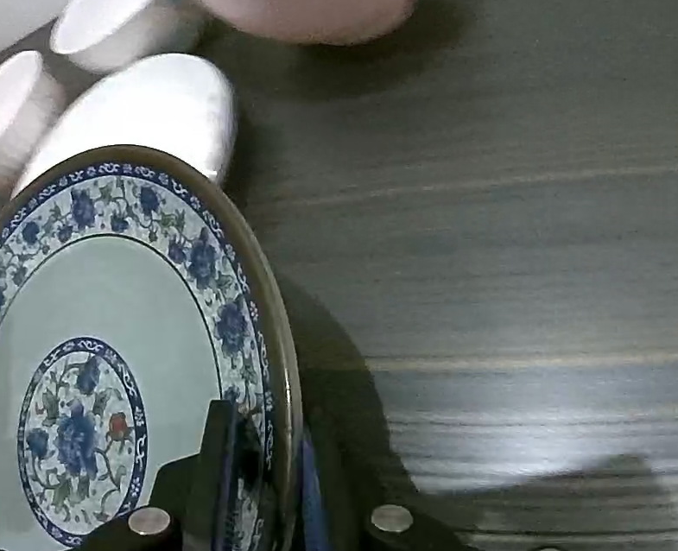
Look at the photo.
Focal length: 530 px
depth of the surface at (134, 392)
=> The depth is 14.3 centimeters.
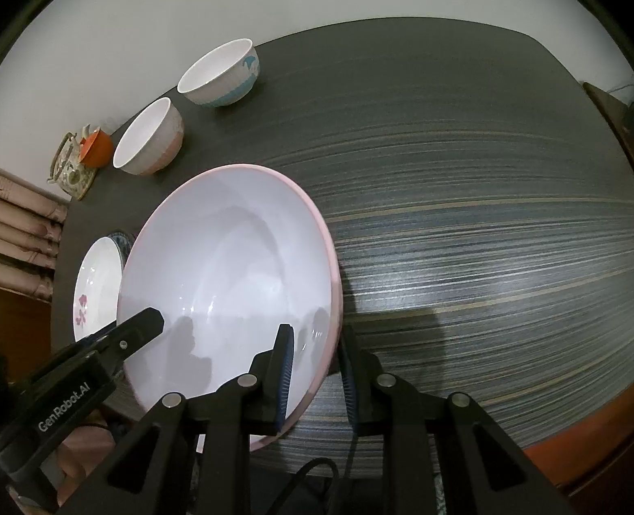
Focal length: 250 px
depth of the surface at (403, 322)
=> The depth is 15.9 centimeters.
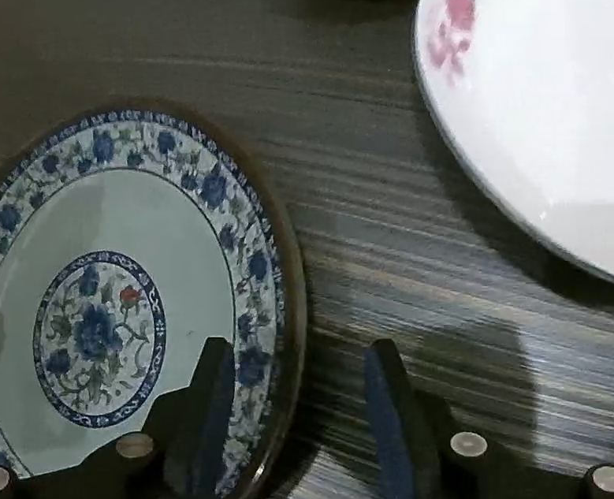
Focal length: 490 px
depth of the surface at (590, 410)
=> The depth is 12.4 centimeters.
